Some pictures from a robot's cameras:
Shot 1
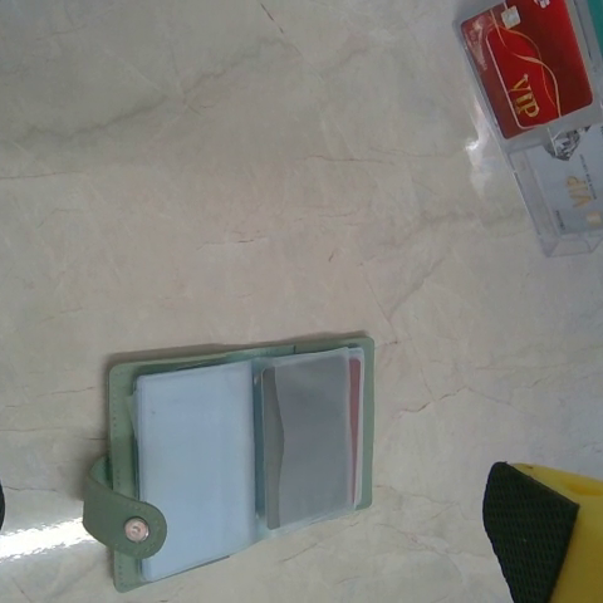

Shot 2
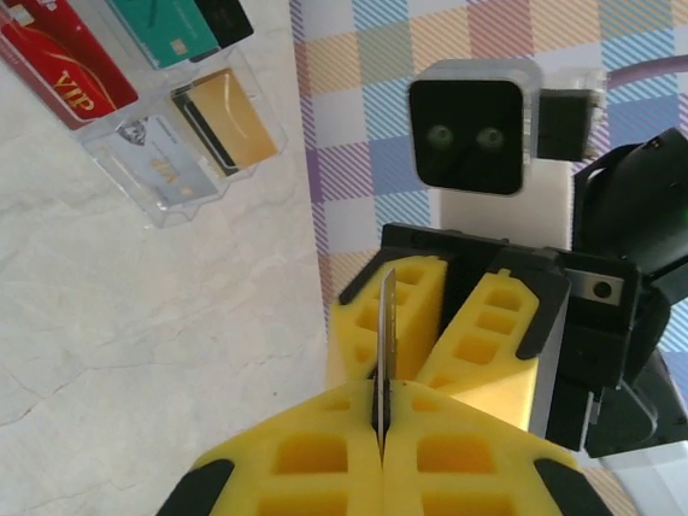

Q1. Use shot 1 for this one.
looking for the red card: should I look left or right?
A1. right

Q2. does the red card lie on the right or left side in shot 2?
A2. left

